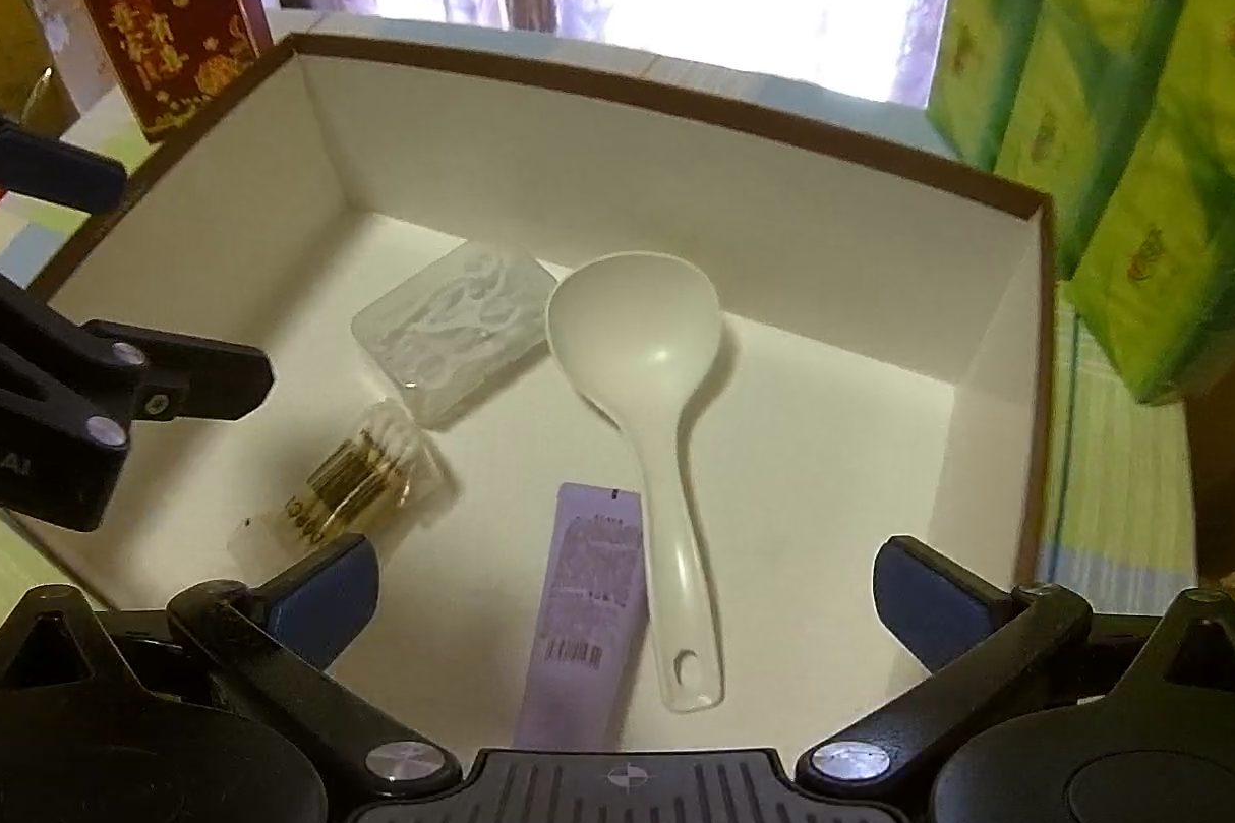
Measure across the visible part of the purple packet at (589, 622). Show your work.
Actual size: about 3.7 cm
Edge pixels: (538, 613), (643, 632)
Size in pixels = sqrt((643 - 538)^2 + (632 - 613)^2) = 107 px
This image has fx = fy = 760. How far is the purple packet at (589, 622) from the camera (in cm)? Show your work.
Distance from the camera = focal length * actual size / size in pixels = 760 * 3.7 / 107 = 26.3 cm
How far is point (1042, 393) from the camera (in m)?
0.19
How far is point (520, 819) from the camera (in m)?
0.05
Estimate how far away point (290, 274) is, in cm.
37.1
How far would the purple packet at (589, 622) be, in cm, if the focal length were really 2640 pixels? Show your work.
Distance from the camera = focal length * actual size / size in pixels = 2640 * 3.7 / 107 = 91.3 cm
